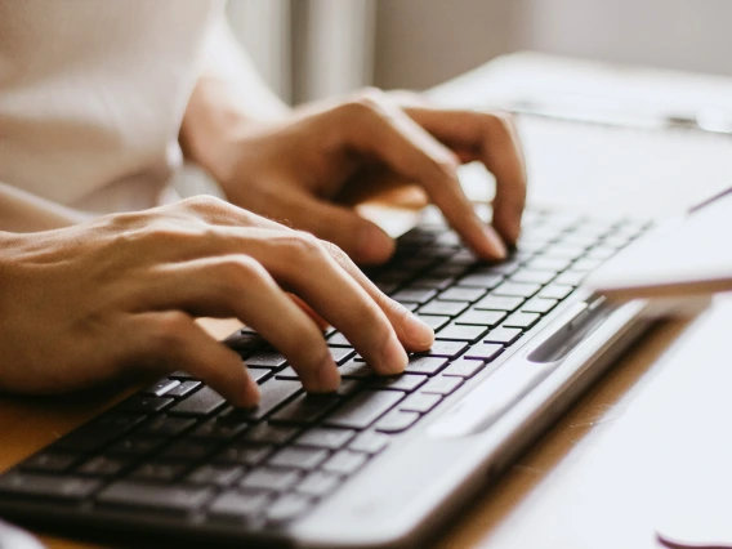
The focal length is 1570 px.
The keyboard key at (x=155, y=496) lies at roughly 48.2 centimeters from the camera.
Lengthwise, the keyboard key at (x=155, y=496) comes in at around 3.4 centimeters.
